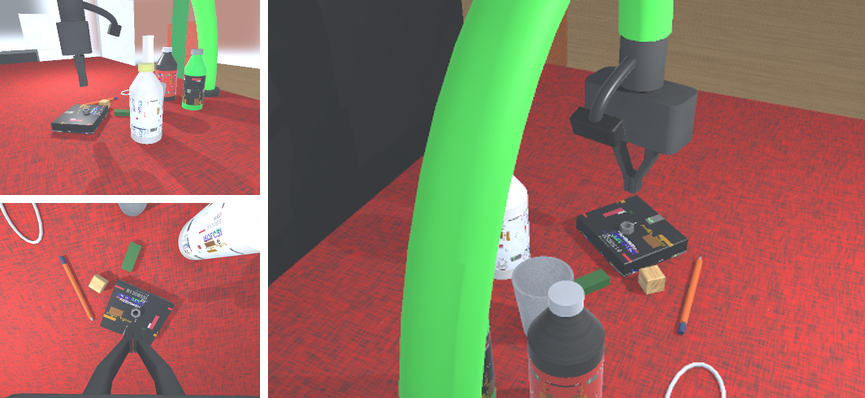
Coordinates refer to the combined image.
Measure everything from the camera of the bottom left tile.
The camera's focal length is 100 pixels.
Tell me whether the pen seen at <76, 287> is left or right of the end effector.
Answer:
Left!
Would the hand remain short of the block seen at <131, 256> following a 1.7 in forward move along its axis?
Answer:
Yes
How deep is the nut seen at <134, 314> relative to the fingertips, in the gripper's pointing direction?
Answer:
That'd be 6 cm.
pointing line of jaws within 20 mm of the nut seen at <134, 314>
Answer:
Yes
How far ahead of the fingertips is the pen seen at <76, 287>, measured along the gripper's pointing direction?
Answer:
9 cm.
